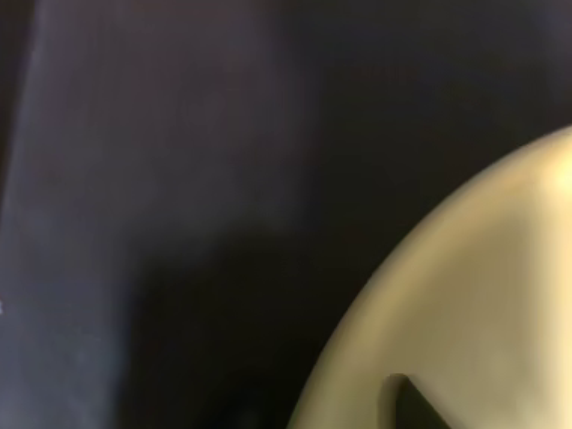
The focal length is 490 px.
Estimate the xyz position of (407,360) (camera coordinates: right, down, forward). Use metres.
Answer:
(0.026, 0.031, 0.102)

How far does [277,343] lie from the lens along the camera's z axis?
100 millimetres

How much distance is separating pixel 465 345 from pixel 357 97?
0.060 metres

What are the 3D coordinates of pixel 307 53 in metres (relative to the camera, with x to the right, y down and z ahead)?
(0.005, -0.035, 0.107)

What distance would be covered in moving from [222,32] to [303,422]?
82mm

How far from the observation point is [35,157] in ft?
0.322

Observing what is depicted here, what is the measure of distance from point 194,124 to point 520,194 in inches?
2.89

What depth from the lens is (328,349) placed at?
10.0 cm

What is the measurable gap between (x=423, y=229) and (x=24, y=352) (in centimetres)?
8.2

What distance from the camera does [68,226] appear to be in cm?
9.8

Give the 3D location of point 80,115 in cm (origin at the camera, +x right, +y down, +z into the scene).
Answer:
(-4.0, -1.9, 10.0)

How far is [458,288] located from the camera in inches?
4.11

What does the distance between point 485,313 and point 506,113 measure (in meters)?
0.047

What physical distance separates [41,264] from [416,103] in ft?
0.276

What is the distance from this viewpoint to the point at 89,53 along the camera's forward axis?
0.332ft

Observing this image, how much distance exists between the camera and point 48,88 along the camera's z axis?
100mm

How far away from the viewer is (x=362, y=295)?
0.102 meters

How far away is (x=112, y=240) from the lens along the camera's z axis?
9.8 centimetres
